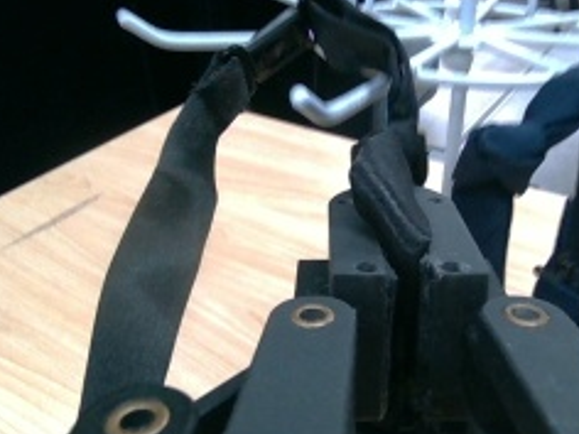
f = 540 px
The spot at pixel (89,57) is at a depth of 44 in.
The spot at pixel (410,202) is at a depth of 3 in.
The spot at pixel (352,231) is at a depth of 4 in.
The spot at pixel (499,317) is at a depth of 3 in.
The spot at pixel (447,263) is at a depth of 3 in.
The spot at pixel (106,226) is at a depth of 18 in.
